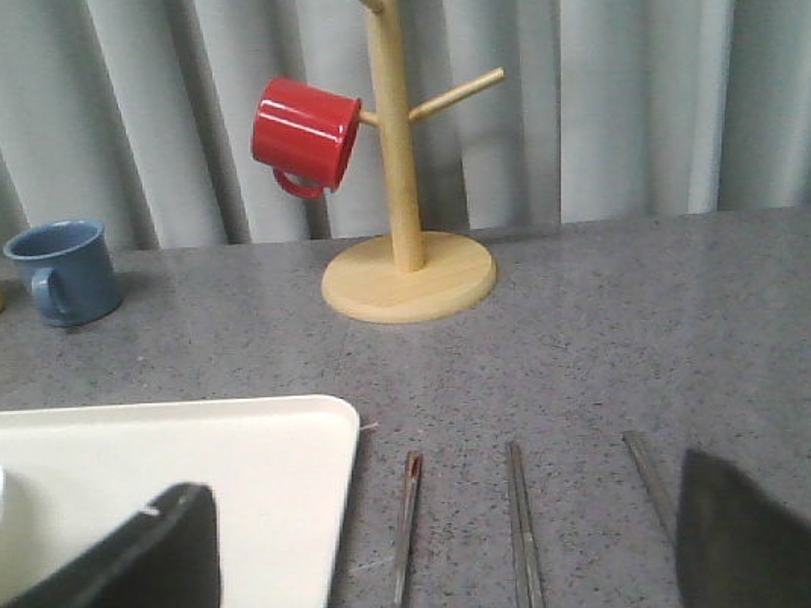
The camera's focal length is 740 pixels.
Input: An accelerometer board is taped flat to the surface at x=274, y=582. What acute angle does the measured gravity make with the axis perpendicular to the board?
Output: 0 degrees
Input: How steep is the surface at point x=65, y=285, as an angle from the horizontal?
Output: 83 degrees
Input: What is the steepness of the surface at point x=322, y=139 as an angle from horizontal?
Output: 73 degrees
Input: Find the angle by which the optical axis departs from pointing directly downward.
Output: 61 degrees
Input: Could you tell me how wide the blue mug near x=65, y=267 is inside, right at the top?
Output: 0.06 meters
